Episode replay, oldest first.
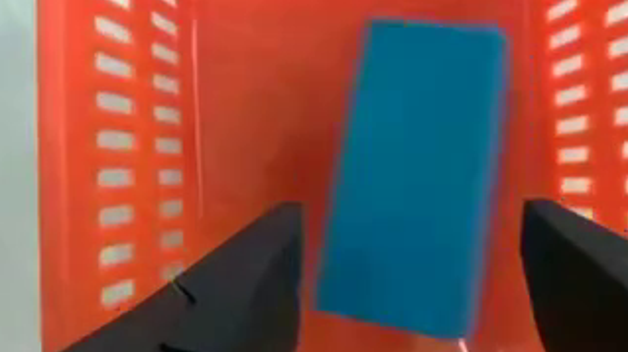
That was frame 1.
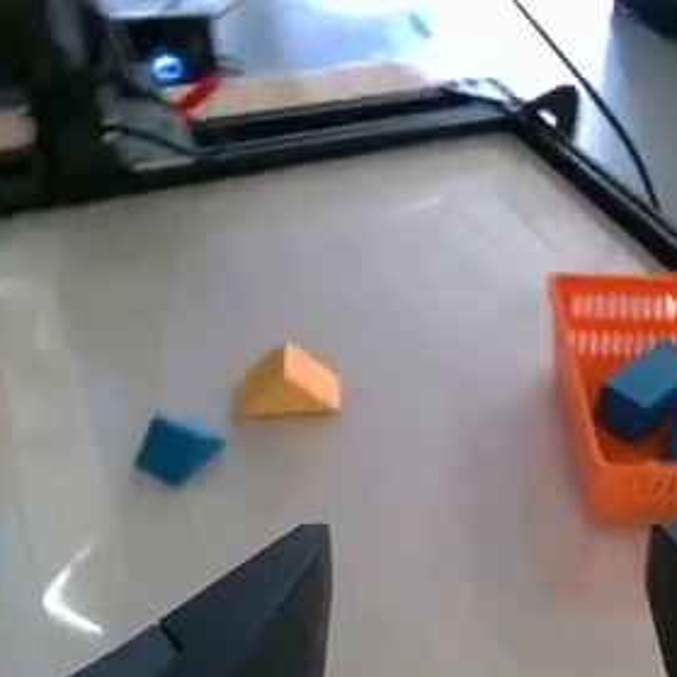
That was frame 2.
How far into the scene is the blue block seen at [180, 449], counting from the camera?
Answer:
15.7 inches
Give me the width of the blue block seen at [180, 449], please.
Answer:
1.4 inches
